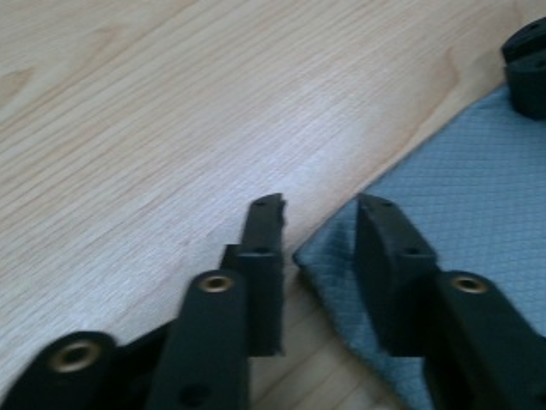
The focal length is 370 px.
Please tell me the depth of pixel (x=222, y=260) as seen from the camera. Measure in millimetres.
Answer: 84 mm
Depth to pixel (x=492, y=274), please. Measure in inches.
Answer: 4 in
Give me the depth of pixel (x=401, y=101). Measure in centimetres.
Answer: 14 cm
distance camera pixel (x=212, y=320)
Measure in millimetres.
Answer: 61 mm
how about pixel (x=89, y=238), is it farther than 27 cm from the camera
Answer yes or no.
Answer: No
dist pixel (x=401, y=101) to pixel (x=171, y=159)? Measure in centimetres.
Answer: 9 cm
